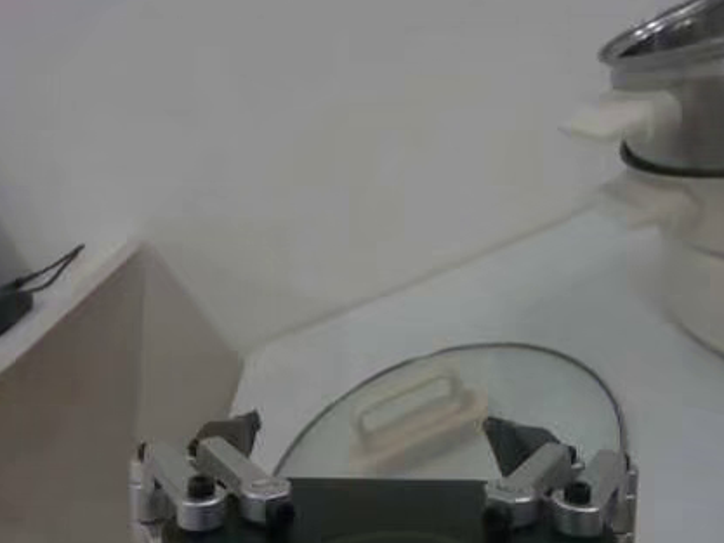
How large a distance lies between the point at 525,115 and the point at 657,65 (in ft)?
1.211

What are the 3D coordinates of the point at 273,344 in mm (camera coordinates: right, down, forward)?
(-117, 97, 751)

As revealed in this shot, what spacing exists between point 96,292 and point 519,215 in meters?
0.553

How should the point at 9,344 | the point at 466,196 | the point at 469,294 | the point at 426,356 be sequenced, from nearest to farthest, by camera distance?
the point at 9,344
the point at 426,356
the point at 469,294
the point at 466,196

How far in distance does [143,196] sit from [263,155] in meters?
0.158

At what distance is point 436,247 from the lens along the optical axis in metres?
0.734

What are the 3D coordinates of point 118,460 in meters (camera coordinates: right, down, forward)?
(-0.356, 0.277, 0.818)

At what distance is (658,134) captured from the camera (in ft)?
1.098

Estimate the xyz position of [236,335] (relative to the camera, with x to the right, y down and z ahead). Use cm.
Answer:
(-16.9, 8.7, 76.6)

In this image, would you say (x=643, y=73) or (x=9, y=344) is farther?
(x=9, y=344)

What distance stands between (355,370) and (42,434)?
509 millimetres

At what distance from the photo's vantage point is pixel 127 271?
72.6 centimetres

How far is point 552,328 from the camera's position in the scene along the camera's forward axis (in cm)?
52.1

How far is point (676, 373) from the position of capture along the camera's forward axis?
40.6 cm

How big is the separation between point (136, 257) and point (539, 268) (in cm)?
49.2

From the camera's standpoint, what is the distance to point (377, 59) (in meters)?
0.654

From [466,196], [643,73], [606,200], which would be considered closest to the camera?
[643,73]

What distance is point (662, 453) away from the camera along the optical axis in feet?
1.151

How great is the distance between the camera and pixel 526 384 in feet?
1.512

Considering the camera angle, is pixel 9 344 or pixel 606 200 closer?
pixel 606 200

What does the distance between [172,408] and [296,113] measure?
0.443 m

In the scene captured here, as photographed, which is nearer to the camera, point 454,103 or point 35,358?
point 454,103

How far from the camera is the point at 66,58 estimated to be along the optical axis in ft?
2.105
